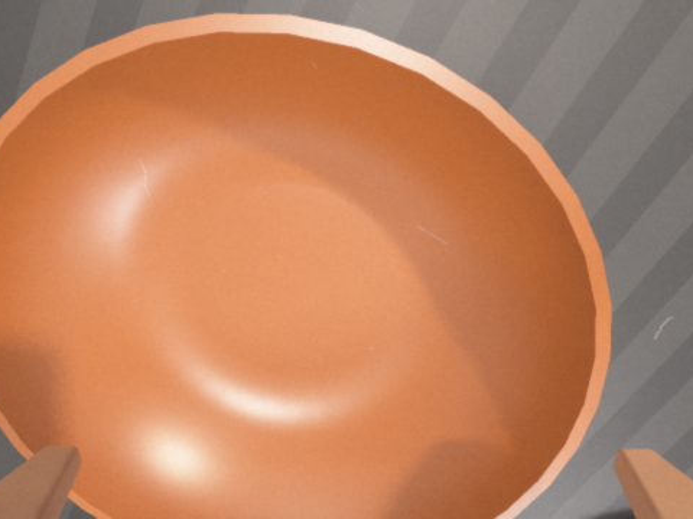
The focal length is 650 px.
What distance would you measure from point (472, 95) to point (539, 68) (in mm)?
44

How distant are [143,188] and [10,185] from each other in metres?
0.03

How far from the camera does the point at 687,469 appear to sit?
20.0 cm

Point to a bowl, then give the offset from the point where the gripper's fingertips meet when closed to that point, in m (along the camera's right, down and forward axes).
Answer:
(277, 280), offset (-0.018, -0.034, 0.047)

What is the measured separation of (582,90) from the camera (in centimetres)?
15.1

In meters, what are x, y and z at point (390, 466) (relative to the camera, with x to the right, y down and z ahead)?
(0.012, 0.059, 0.185)

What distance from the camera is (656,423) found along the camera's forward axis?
0.19m

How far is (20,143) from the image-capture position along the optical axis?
0.13 meters

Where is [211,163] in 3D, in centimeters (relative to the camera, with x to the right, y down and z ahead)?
(-3.4, -2.4, 16.1)

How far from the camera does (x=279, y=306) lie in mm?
179

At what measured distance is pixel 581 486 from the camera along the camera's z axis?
206 millimetres

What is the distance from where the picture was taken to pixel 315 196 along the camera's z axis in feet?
0.54

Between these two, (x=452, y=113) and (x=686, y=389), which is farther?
(x=686, y=389)

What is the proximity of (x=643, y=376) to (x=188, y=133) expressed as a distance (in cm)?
14.1

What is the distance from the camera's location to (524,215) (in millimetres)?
141

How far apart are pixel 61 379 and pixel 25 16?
0.303 ft

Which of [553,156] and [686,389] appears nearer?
[553,156]
